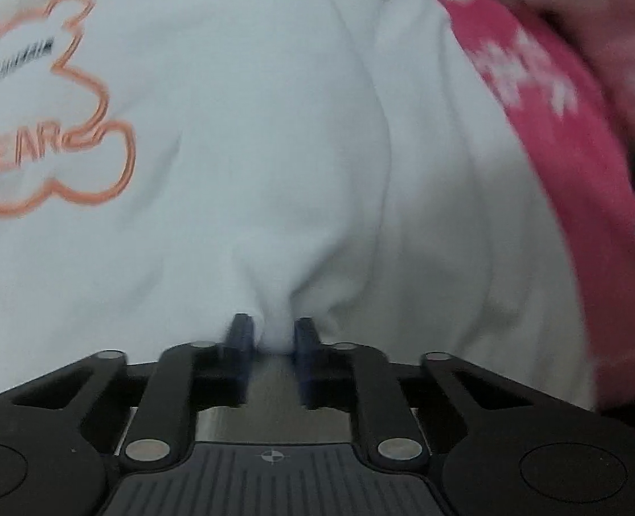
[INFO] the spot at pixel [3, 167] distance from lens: 166 mm
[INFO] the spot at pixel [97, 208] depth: 172 mm
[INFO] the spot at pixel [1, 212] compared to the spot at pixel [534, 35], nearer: the spot at pixel [1, 212]
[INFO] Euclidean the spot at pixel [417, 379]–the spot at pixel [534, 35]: 289 mm
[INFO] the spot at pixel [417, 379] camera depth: 88 mm
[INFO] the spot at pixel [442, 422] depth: 76 mm
